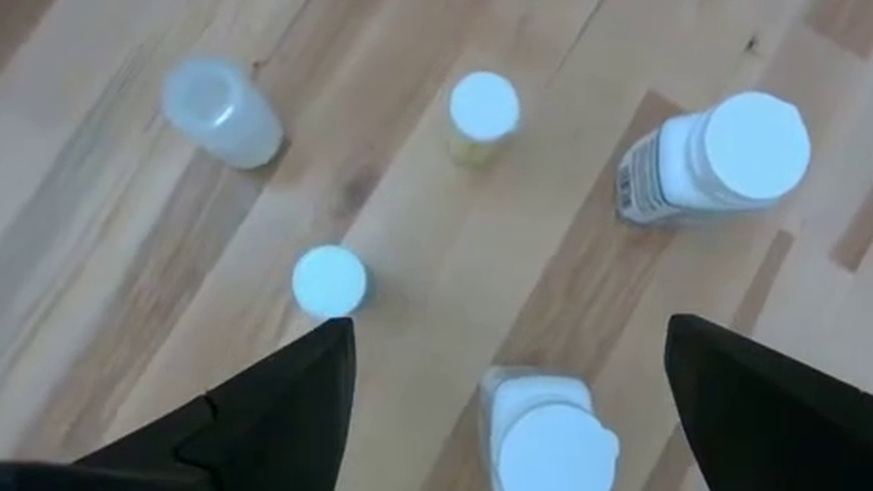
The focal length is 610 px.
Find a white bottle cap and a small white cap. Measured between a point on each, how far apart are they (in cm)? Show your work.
White bottle cap: at (556, 457), depth ~ 19.7 cm
Small white cap: at (329, 270), depth ~ 22.0 cm
Offset in the image plane ~ 9.8 cm
Depth offset = 22.0 - 19.7 = 2.3 cm
Distance = sqrt(offset in the image plane**2 + depth offset**2) = sqrt(9.8**2 + 2.3**2) = 10.1 cm
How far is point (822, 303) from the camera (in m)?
0.297
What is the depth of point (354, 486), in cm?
27.4
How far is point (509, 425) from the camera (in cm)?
20.3
